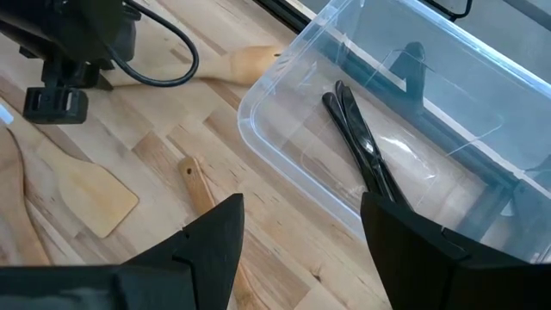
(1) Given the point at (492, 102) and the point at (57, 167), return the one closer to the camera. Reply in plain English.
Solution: The point at (492, 102) is in front.
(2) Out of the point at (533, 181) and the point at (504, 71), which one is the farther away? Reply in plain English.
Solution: the point at (533, 181)
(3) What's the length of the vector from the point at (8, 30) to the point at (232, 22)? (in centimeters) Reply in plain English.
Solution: Around 25.7 cm.
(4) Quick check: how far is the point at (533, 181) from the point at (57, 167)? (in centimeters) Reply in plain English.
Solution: They're about 59.1 cm apart.
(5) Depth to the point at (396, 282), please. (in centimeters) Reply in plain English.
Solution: About 8.1 cm from the camera.
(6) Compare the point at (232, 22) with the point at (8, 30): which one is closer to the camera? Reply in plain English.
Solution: Closer: the point at (8, 30)
